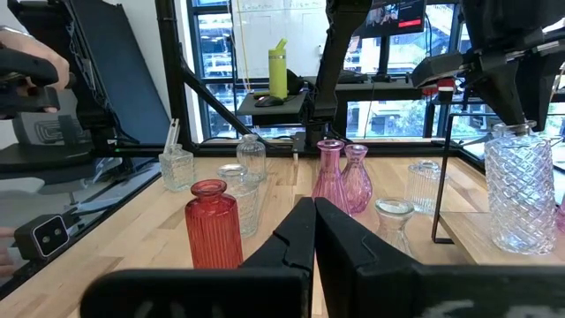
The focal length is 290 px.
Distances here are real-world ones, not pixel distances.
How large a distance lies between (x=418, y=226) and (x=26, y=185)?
184.0 centimetres

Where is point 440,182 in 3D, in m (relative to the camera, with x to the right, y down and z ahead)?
(0.203, 0.030, 0.382)

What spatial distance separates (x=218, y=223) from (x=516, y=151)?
0.999 ft

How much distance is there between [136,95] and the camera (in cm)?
308.5

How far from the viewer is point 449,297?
0.116 ft

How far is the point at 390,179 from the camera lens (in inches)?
24.19

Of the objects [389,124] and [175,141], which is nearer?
[175,141]

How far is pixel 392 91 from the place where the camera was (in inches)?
44.12

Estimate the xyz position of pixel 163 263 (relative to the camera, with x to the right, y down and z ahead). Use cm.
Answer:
(-16.4, 13.6, 37.3)

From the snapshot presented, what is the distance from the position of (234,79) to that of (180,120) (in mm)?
2763

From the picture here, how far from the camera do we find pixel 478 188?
1.842 ft

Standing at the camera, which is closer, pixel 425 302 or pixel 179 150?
pixel 425 302

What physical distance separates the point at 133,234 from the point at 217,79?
3.34 m

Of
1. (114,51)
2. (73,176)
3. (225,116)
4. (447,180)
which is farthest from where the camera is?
(114,51)

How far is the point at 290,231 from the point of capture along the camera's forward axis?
75 millimetres

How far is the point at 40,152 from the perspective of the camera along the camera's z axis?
5.355 ft

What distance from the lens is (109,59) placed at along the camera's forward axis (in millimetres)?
2720
